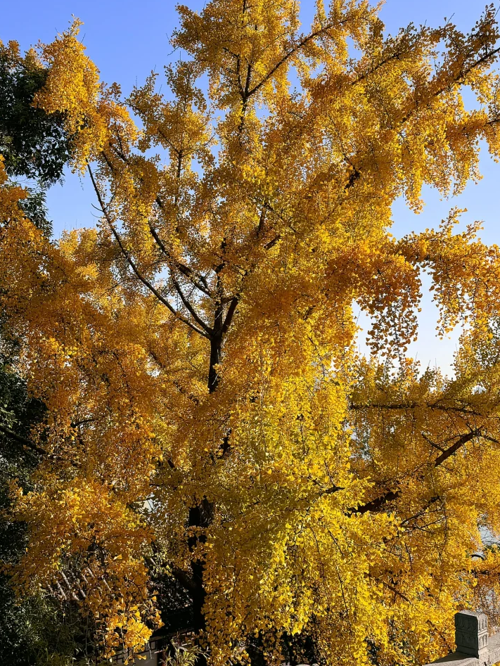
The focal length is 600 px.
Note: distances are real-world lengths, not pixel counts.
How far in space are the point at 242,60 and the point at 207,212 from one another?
2443 mm

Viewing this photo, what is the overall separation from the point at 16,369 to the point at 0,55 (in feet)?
20.1

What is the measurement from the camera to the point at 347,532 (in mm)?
6400

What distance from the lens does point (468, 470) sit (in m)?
8.39

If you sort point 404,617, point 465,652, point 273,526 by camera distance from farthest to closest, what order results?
point 404,617 > point 273,526 > point 465,652

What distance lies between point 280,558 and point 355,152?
17.0 ft

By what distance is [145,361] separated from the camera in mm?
8805

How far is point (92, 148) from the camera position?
343 inches

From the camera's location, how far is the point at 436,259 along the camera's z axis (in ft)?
20.7

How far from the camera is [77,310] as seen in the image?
7.61 meters

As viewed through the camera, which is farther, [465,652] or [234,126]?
[234,126]

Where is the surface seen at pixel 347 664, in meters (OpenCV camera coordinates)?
(1.02, 3.46, 6.11)

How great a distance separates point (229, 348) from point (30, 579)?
3771mm

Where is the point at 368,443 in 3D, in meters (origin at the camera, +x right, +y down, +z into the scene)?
(1.74, 1.62, 8.70)

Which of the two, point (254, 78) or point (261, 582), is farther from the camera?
point (254, 78)

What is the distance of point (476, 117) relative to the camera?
277 inches

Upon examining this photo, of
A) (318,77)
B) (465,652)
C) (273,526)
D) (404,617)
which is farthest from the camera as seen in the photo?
(318,77)

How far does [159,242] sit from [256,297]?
268 cm

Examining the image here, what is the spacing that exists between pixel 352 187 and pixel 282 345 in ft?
7.10

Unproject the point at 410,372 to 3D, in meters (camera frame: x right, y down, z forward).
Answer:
(2.31, 0.57, 8.62)

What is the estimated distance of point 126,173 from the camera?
8893 mm

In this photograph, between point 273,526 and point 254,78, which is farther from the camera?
point 254,78

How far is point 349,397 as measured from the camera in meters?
8.06
